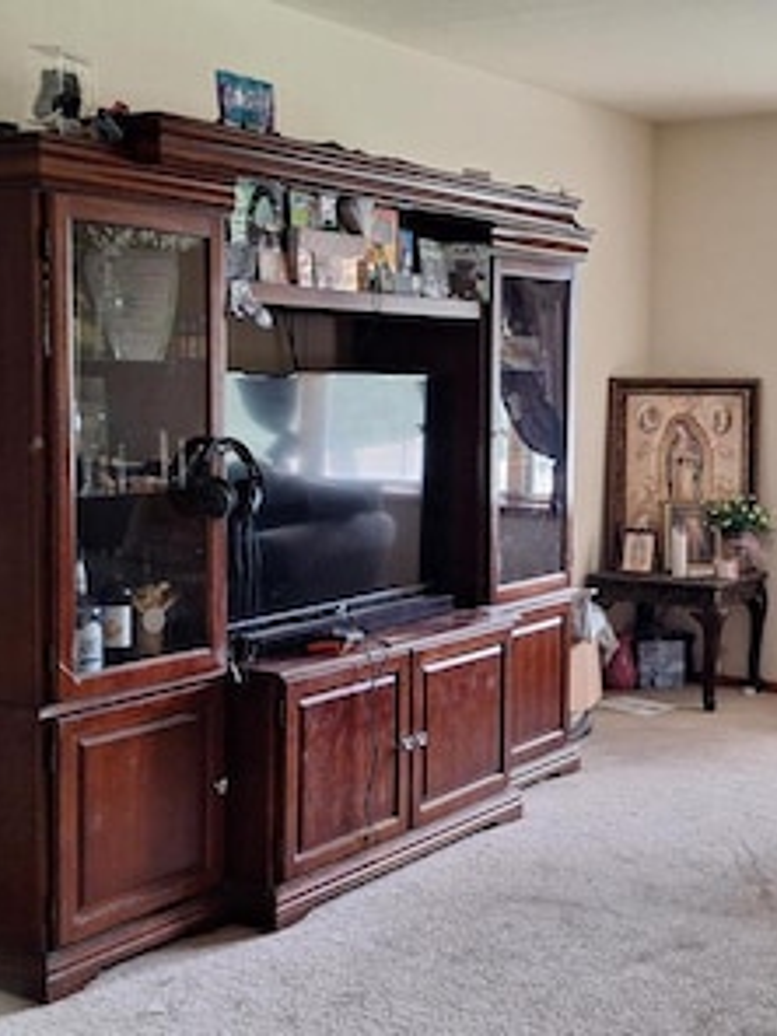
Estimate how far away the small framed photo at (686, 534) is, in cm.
647.3
